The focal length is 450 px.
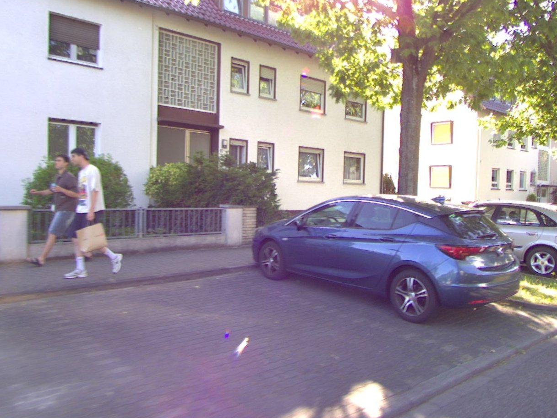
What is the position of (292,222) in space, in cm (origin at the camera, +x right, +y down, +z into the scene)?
(22, 21, 726)

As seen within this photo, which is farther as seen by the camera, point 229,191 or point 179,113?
point 179,113

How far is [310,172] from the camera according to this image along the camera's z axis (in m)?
19.4

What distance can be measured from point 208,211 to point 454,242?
709 centimetres

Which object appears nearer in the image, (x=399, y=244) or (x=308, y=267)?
(x=399, y=244)

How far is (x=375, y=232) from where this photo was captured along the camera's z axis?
235 inches

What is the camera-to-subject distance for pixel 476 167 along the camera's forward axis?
1122 inches

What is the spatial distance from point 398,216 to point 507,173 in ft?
94.5

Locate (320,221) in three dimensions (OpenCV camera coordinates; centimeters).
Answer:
(64, 19, 692)

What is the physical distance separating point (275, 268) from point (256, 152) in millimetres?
9756

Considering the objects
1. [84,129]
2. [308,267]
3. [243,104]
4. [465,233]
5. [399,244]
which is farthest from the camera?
[243,104]

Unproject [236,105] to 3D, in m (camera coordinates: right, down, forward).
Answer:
(-1.53, -3.60, 16.30)

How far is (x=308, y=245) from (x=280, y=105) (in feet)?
38.4

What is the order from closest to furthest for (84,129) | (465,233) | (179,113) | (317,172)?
(465,233) < (84,129) < (179,113) < (317,172)

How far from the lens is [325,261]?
6617 millimetres

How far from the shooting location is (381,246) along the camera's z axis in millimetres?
5865

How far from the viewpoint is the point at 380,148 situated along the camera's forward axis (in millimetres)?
22008

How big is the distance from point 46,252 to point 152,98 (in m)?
7.98

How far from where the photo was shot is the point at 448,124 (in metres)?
29.8

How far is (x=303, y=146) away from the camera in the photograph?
61.5ft

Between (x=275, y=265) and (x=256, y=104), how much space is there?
10488 mm

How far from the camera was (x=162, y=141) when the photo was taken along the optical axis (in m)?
15.0

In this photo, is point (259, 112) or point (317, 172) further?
point (317, 172)
